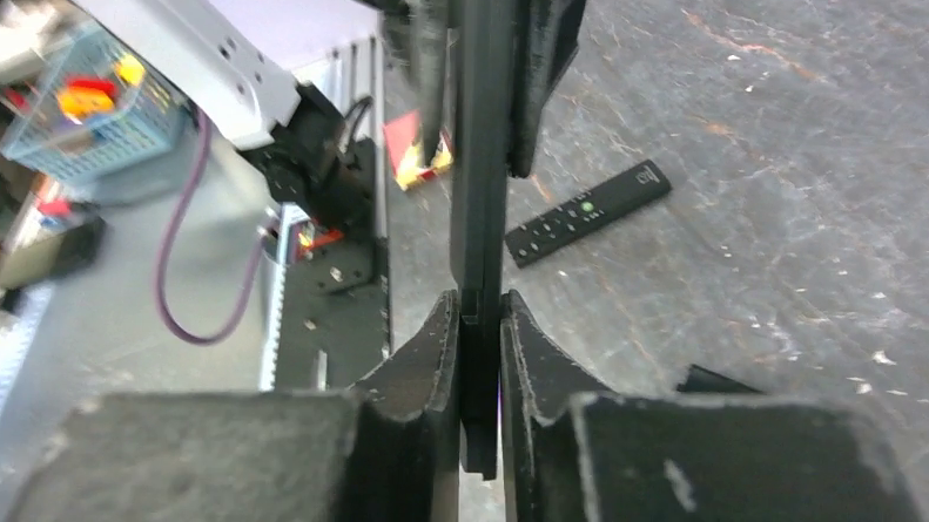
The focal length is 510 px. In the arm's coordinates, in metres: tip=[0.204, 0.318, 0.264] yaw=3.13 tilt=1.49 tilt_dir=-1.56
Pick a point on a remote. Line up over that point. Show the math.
Remote: pixel (640, 184)
Where the gripper would land: (588, 463)
Error right in the image ≈ 0.073 m
Error up in the image ≈ 0.221 m
Image right, in the arm's axes = (cos(yaw), sin(yaw)) = (cos(3.13), sin(3.13)) = (-1.000, 0.012)
Image up, in the arm's axes = (-sin(yaw), cos(yaw)) = (-0.012, -1.000)
Move = error right × image right + error up × image up = 0.073 × (-1.000, 0.012) + 0.221 × (-0.012, -1.000) = (-0.076, -0.220) m
Target = tip + move = (0.204, 0.318) + (-0.076, -0.220) = (0.128, 0.098) m
Length of the move = √((-0.076)² + (-0.220)²) = 0.233 m
Already lined up (within 0.02 m)? 0.233 ≥ 0.02, so no
